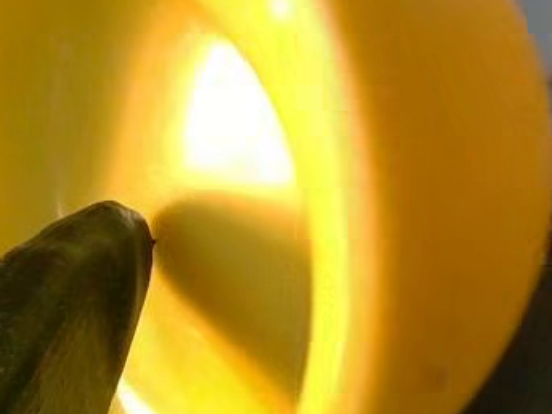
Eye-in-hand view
Estimate depth: point column 204, row 360. No need to be exact. Answer: 113mm.
Estimate depth: point column 270, row 164. No need to be exact. Answer: 100mm.
Estimate depth: point column 44, row 270. No need to be exact. Answer: 71mm.
Estimate depth: point column 183, row 154. No need to be exact. Answer: 108mm.
Estimate depth: point column 12, row 328. No need to be exact. Answer: 62mm.
Estimate depth: point column 523, row 52. No need to be exact. Answer: 63mm.
camera to point column 268, row 228 distance pls
No need to be exact. Answer: I'd estimate 103mm.
Please give distance of point column 268, row 228 from point column 12, row 328. No need to be exact. Answer: About 48mm apart.
